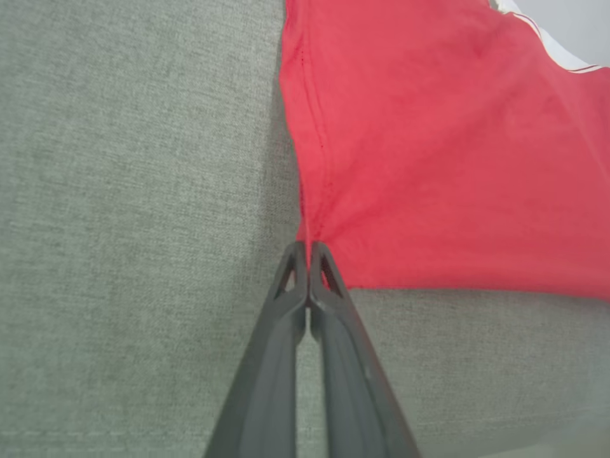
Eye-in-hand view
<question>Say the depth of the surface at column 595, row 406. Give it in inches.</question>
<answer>Estimated at 7.3 in.</answer>
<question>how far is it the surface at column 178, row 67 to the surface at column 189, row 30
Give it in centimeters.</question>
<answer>Roughly 2.3 cm in a straight line.</answer>
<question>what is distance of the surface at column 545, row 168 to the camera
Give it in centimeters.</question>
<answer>I'd say 21.9 cm.</answer>
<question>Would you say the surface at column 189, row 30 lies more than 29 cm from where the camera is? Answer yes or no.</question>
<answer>no</answer>
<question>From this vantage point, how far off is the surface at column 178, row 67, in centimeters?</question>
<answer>Around 12.9 cm.</answer>
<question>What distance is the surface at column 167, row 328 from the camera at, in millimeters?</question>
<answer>It's roughly 103 mm from the lens.</answer>
